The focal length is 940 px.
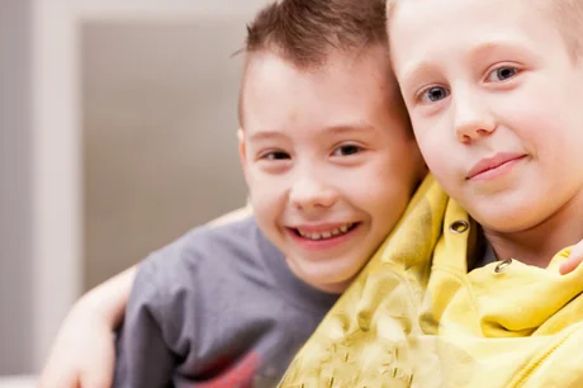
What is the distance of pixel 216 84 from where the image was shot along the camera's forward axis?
2568mm

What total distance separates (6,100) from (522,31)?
5.85ft

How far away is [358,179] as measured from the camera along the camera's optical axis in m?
1.01

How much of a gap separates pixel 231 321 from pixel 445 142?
0.38 m

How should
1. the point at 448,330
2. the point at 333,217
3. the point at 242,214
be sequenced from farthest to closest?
the point at 242,214 → the point at 333,217 → the point at 448,330

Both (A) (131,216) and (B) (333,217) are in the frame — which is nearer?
(B) (333,217)

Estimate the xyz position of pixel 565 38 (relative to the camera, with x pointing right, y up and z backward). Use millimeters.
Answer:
(258, 146, -875)

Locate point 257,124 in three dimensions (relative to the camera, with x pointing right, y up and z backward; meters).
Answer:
(-0.04, 0.08, -1.05)

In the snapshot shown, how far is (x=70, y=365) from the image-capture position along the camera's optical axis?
3.74ft

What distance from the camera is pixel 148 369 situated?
1159 millimetres

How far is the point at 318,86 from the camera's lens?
1.01 metres

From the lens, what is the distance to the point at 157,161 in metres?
2.57

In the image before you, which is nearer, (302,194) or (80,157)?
(302,194)

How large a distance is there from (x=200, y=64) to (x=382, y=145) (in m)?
1.60

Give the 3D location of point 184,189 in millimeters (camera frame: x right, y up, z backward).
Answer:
(-296, 12, -2612)

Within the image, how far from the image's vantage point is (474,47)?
85cm

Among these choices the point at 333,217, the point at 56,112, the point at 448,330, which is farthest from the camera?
the point at 56,112

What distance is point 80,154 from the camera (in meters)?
2.42

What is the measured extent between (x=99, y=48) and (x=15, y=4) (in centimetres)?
24

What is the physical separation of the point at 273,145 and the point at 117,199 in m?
1.60

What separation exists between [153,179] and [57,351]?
4.67ft

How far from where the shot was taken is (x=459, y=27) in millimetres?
866
